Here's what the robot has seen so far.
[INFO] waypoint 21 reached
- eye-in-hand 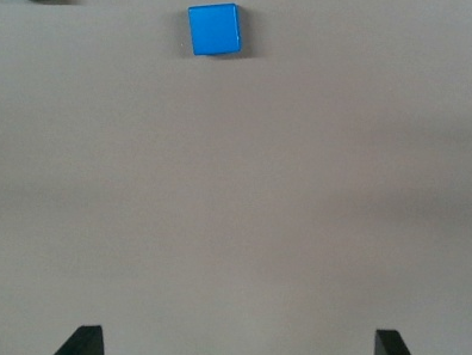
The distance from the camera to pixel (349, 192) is 58.7 cm.
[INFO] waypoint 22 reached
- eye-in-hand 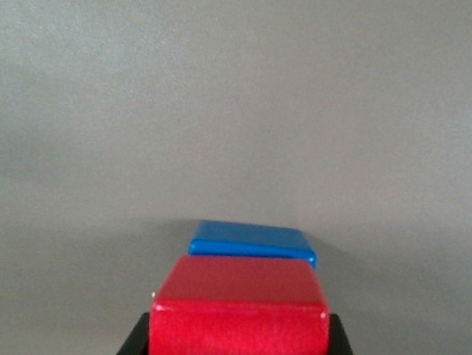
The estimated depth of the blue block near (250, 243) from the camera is 18.5 cm.
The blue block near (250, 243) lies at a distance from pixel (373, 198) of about 7.4 cm.
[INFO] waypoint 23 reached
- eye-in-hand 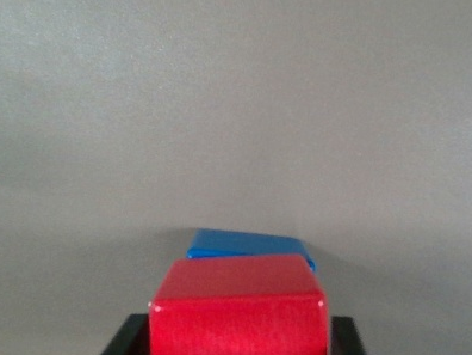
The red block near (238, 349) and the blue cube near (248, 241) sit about 8.1 cm from each other.
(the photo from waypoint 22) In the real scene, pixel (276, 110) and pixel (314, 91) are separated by 2.1 cm, point to point.
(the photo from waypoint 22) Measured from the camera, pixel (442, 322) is 22.7 cm away.
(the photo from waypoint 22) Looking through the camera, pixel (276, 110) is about 22.1 cm away.
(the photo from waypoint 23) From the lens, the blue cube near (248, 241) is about 20.9 cm away.
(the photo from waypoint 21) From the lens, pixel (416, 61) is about 52.7 cm away.
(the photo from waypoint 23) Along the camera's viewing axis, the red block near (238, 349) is 13.0 cm out.
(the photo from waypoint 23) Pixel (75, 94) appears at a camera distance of 22.1 cm.
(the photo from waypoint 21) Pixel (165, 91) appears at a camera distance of 56.2 cm.
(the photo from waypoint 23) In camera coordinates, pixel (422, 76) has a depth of 21.6 cm.
